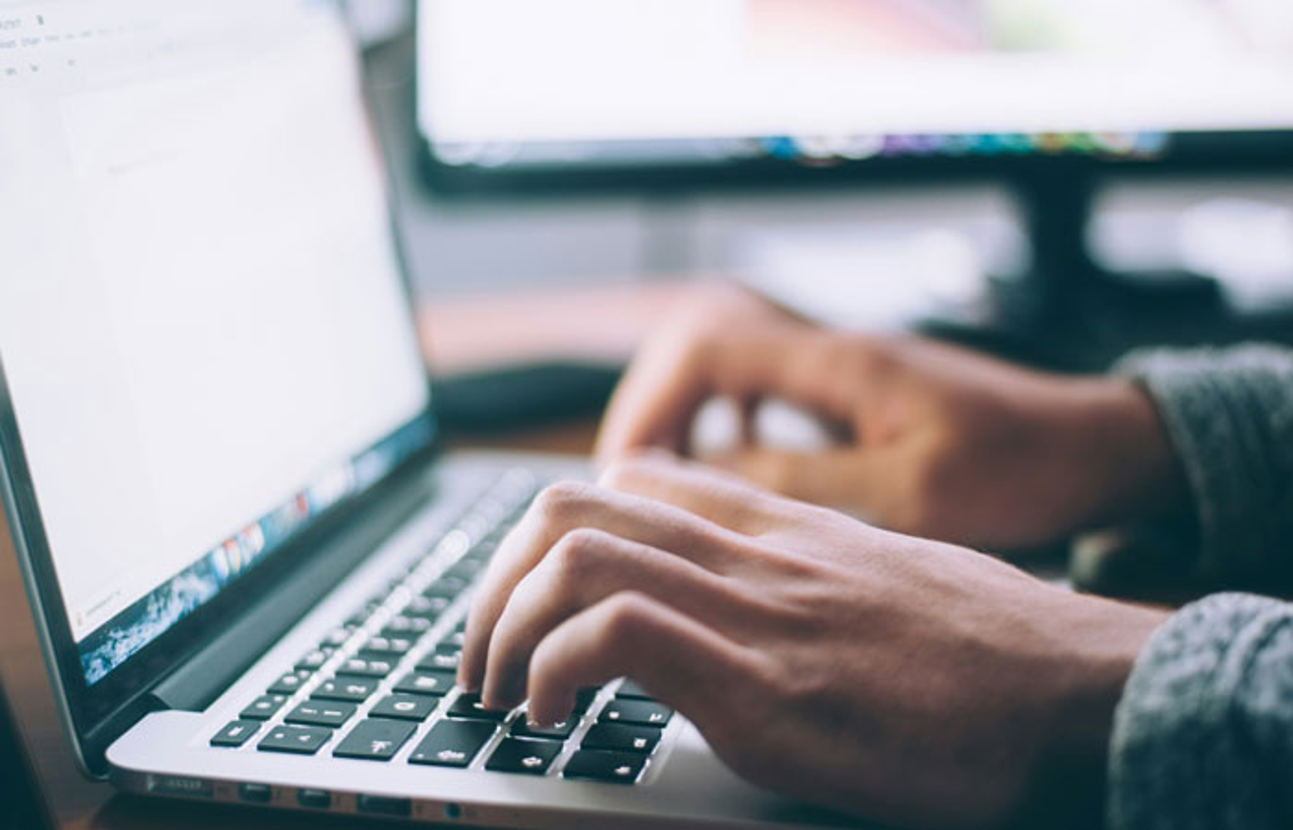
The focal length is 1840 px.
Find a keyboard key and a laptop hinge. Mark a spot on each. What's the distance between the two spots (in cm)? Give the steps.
Keyboard key: at (453, 744), depth ≈ 46.1 cm
Laptop hinge: at (289, 601), depth ≈ 54.6 cm
Gap in the image plane ≈ 6.4 cm
Depth gap = 54.6 − 46.1 = 8.5 cm
Total distance = √(gap in the image plane² + depth gap²) = √(6.4² + 8.5²) = 10.6 cm
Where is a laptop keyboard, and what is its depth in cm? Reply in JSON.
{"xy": [422, 694], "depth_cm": 48.6}
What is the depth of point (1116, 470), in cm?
62.4
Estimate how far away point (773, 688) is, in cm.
43.6
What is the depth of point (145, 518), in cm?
49.6
